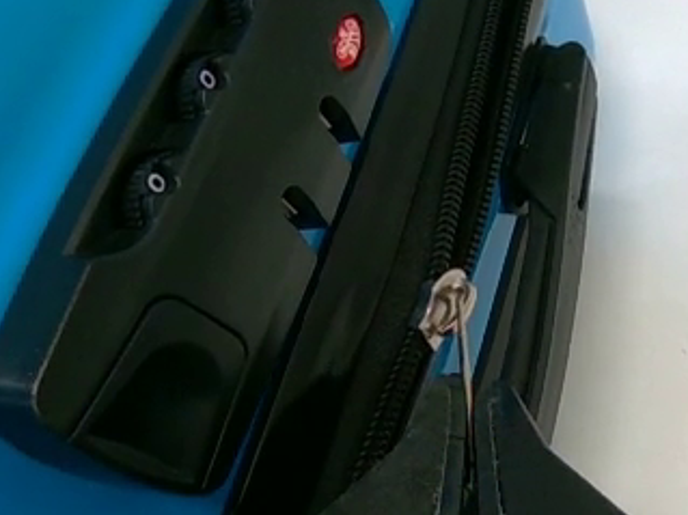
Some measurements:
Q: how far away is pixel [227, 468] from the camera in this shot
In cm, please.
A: 13.6 centimetres
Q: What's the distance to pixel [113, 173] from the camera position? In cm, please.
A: 12.8 centimetres
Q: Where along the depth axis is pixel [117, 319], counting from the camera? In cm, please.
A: 12.2 centimetres
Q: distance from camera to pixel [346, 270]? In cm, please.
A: 15.2 centimetres
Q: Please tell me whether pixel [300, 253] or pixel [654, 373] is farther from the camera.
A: Pixel [654, 373]
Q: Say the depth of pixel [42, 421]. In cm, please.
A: 11.4 centimetres
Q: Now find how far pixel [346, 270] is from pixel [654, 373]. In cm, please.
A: 13.9 centimetres
